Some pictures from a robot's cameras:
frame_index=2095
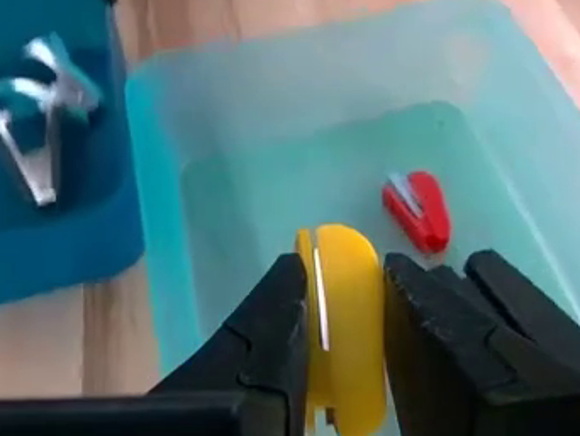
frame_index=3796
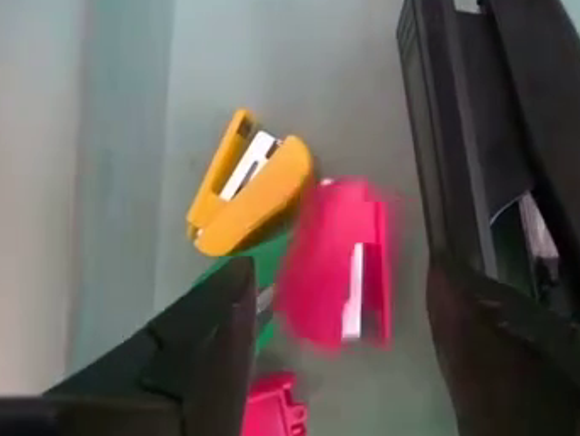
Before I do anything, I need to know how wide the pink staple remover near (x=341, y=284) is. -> About 2.7 cm
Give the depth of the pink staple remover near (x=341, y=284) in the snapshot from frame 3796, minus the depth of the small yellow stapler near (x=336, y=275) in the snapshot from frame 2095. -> 3.1 cm
